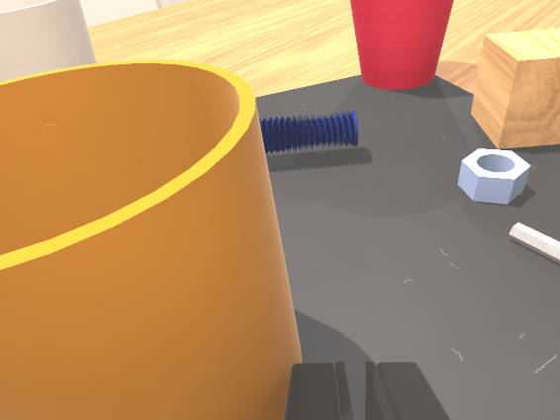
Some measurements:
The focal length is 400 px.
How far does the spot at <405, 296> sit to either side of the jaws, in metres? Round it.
right by 0.02 m
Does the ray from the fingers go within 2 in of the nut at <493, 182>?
no
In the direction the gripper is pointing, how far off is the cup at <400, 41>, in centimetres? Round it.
18 cm
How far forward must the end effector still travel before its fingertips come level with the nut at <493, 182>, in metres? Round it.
0.07 m
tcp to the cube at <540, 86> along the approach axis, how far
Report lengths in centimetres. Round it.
10 cm
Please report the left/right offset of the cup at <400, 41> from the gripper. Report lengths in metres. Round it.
right by 0.05 m
